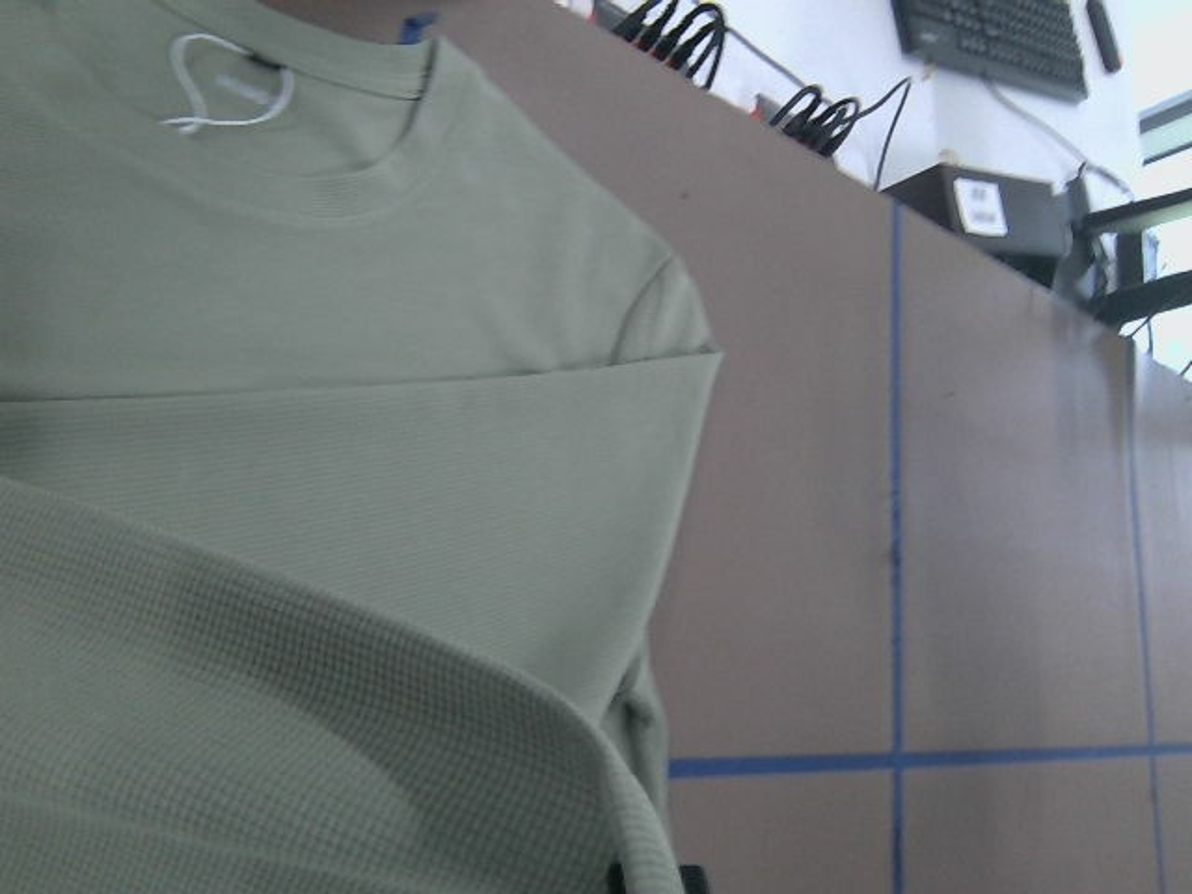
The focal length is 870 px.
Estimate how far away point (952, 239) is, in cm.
71.2
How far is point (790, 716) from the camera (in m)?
0.51
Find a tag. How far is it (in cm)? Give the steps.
Pixel: (978, 196)
Opposite edges: (974, 181), (986, 236)
Size in the image = √((986 − 974)² + (236 − 181)²) = 56 px
True size ≈ 5.4 cm
Depth = focal length × true size ÷ size in the image = 870 × 5.4 ÷ 56 = 83.9 cm
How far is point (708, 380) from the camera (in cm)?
49.6
